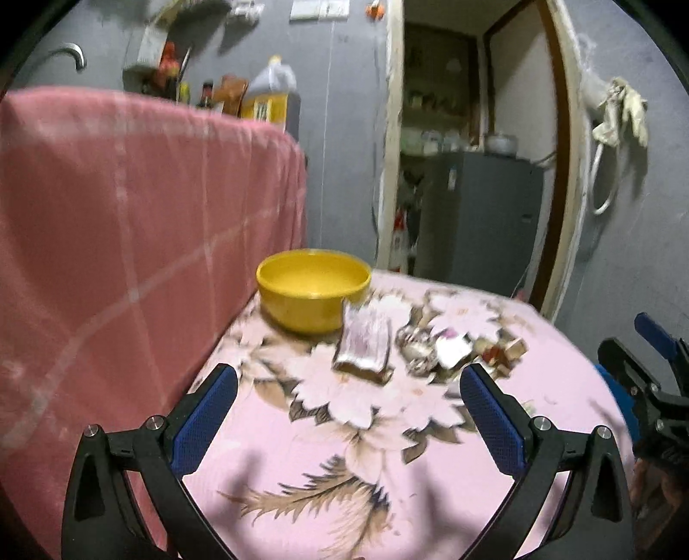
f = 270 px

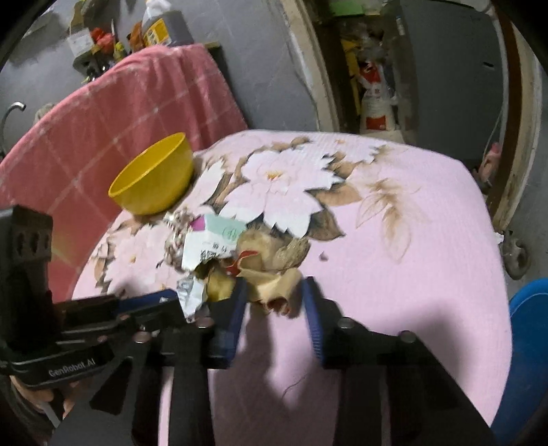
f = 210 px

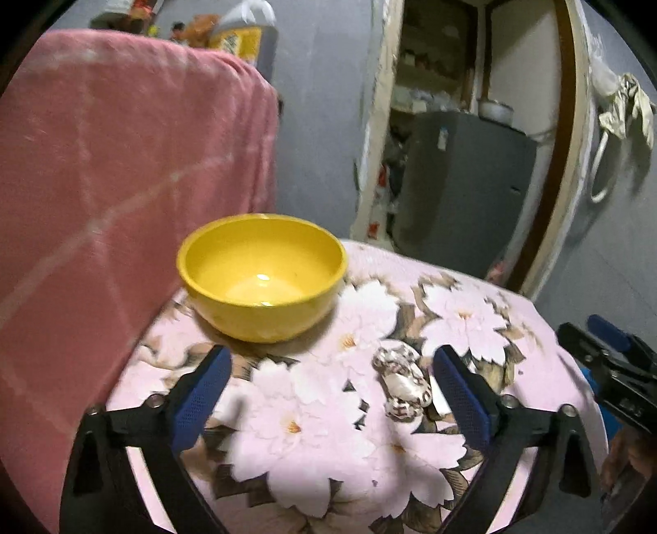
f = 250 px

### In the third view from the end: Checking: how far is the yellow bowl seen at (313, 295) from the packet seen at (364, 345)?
about 6.8 centimetres

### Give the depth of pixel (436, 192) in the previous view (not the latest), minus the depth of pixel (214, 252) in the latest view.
-10.5 centimetres

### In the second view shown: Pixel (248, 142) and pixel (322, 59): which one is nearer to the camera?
pixel (248, 142)

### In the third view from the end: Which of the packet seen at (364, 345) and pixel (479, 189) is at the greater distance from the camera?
pixel (479, 189)

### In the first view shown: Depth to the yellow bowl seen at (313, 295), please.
about 25.6 centimetres

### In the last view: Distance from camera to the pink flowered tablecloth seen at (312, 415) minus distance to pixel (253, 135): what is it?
about -16.3 centimetres

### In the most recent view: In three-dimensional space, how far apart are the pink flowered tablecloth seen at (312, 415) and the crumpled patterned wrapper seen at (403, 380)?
about 6.7 centimetres

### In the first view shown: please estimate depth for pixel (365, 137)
about 62.3 centimetres

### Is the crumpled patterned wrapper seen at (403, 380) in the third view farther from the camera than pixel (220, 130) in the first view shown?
no

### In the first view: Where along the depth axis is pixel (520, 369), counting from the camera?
about 24.1 centimetres

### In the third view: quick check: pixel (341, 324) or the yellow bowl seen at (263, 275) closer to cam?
pixel (341, 324)

